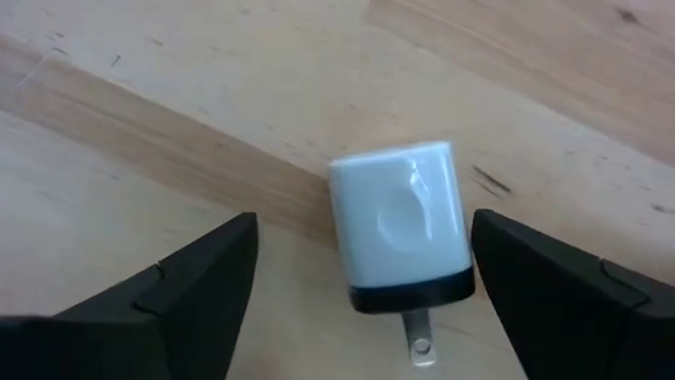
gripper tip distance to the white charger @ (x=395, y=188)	0.023 meters.
